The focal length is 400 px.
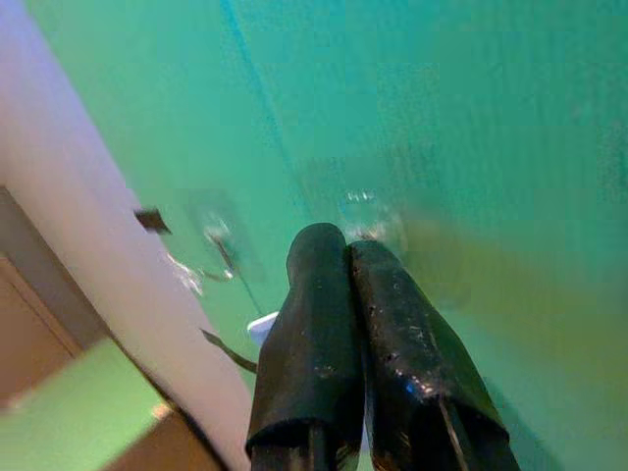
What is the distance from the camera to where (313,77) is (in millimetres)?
106

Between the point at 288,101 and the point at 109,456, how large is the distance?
0.784m

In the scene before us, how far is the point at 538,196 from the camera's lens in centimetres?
8.2

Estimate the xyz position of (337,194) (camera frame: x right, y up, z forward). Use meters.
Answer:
(0.007, 0.011, 0.124)

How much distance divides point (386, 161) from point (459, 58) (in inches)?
1.26

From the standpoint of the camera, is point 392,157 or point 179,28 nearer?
point 392,157

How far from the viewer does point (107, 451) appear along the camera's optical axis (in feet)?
2.269

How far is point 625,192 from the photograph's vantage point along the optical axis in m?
0.072

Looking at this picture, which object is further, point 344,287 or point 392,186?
point 392,186

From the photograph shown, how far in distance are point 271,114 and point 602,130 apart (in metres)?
0.088

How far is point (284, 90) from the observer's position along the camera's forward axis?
0.117 meters

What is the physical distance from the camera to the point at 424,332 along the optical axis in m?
0.064

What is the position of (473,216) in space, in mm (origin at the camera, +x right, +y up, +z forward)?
(38, 3, 95)

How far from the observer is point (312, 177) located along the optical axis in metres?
0.128

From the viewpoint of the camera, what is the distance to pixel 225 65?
13.0 cm

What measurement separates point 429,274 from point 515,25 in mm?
68

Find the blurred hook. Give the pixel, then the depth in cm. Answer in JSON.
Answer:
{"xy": [367, 210], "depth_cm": 11.9}

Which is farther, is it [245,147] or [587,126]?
[245,147]
